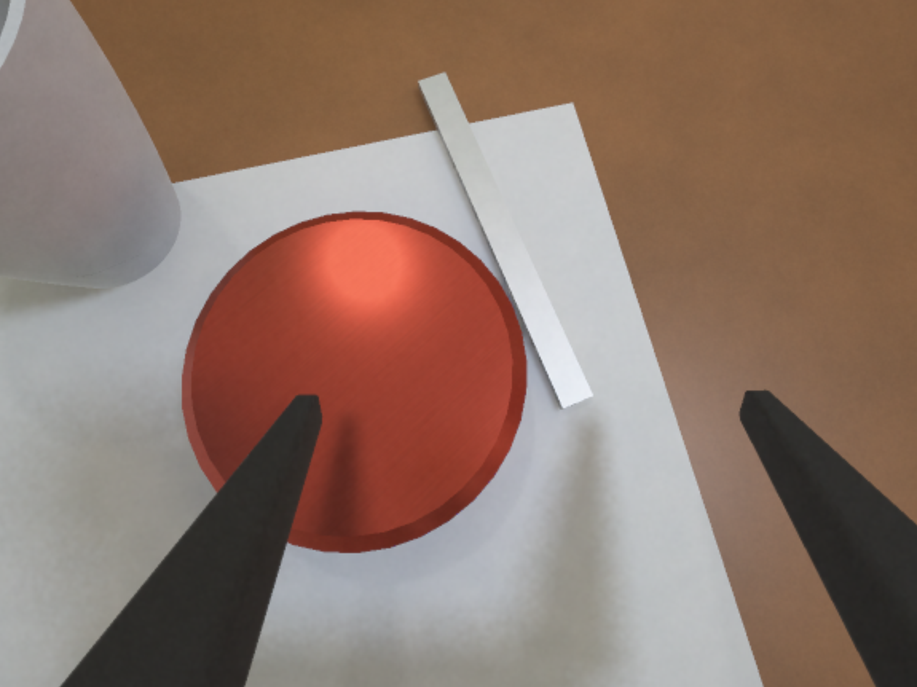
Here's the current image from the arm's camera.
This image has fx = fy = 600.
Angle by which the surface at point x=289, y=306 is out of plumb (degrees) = 90
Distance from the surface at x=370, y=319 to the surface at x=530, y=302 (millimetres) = 55
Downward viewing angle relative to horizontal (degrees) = 79
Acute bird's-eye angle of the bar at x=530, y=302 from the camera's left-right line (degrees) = 68
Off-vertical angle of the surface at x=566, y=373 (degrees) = 90
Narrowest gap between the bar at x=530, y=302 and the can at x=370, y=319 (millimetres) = 6
